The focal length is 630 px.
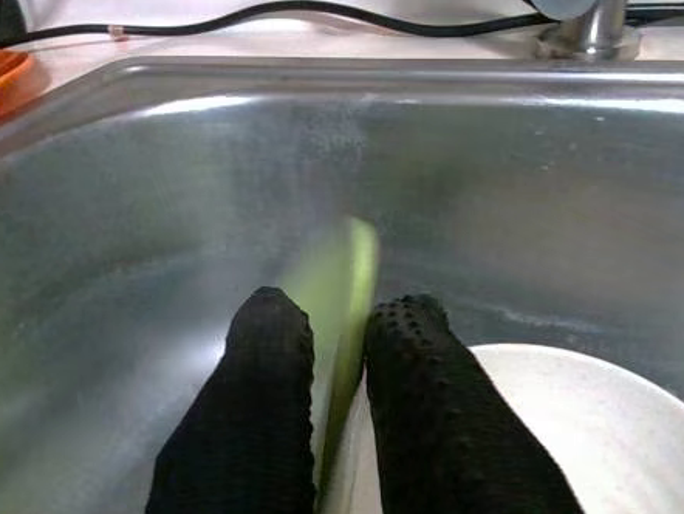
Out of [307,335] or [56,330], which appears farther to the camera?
[56,330]

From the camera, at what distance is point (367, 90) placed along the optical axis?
30.2 cm

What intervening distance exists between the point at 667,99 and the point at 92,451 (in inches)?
12.69

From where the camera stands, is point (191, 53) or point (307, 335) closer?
point (307, 335)

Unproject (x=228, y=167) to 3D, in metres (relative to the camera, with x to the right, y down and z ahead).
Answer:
(-0.060, -0.046, 0.323)

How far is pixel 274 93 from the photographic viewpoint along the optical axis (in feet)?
1.014

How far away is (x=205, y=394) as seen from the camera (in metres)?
0.071

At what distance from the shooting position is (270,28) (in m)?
0.399

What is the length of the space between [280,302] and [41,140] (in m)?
0.250

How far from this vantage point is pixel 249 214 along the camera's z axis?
33.4 centimetres

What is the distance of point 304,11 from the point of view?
386mm

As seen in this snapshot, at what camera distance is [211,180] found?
325 millimetres

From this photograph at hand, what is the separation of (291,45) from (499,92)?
150 mm

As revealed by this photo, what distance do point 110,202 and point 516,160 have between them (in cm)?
19.7

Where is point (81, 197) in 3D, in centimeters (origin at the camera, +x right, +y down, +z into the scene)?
(-13.0, -2.9, 30.0)

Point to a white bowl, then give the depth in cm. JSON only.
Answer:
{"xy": [610, 471], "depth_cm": 27.1}

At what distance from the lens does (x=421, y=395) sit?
0.235 feet

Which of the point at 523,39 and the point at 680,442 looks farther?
the point at 523,39
